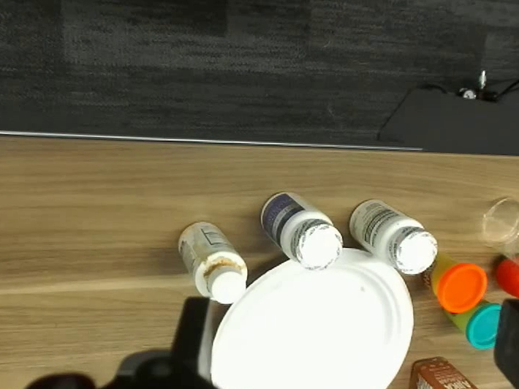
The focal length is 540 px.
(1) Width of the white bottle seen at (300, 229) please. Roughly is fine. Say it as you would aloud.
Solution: Four centimetres.
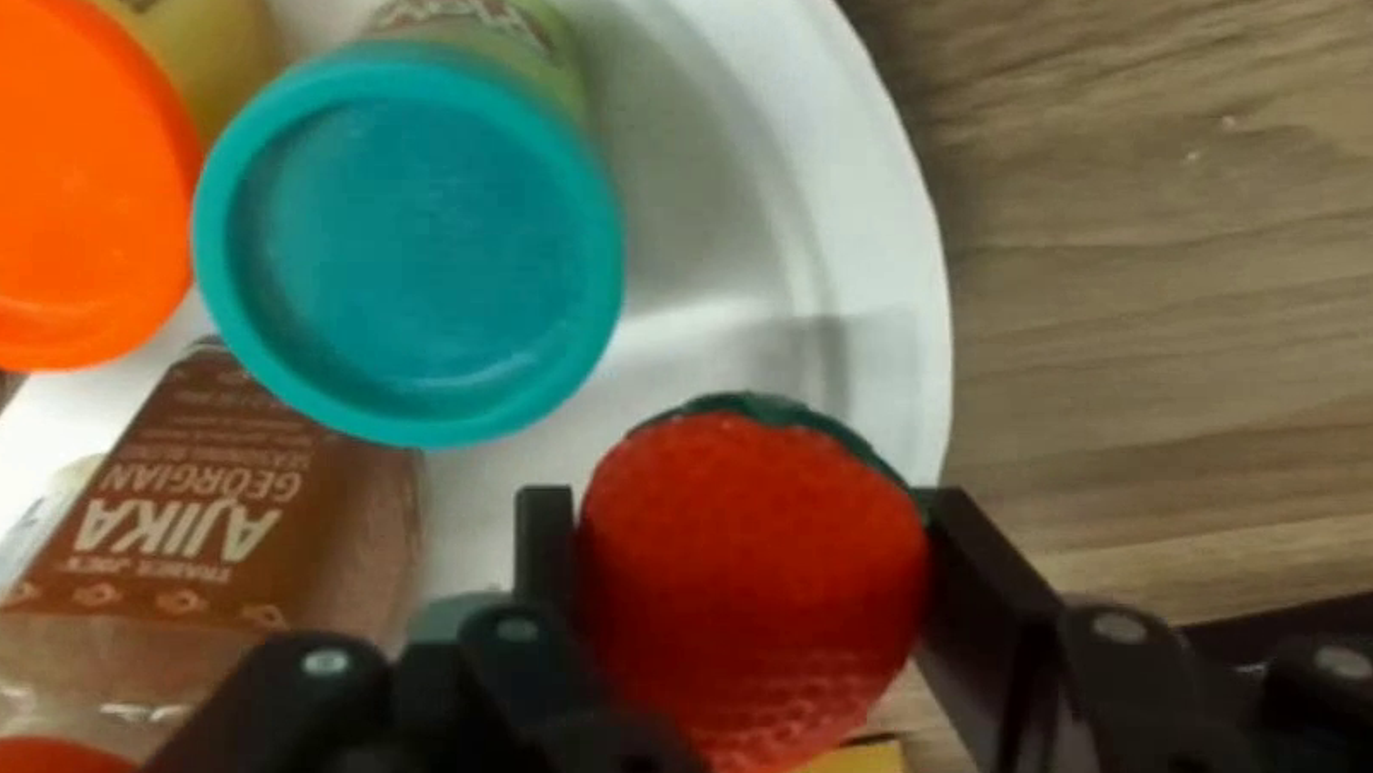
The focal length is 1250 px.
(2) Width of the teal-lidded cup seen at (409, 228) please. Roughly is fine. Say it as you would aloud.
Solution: Five centimetres.
